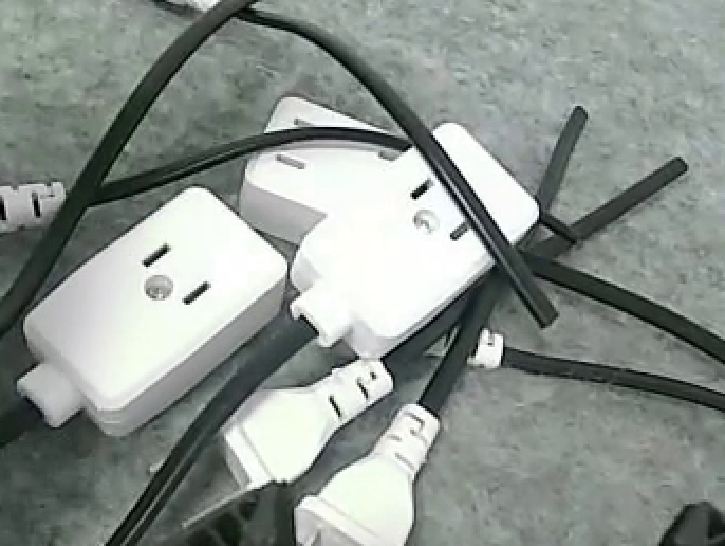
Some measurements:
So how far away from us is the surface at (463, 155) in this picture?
The surface at (463, 155) lies at roughly 21.2 cm from the camera.
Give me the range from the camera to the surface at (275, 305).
The surface at (275, 305) is at a depth of 21.4 cm.
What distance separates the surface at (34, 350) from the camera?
The picture puts the surface at (34, 350) at a depth of 19.0 cm.
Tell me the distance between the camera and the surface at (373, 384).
Judging by eye, the surface at (373, 384) is 20.5 cm from the camera.
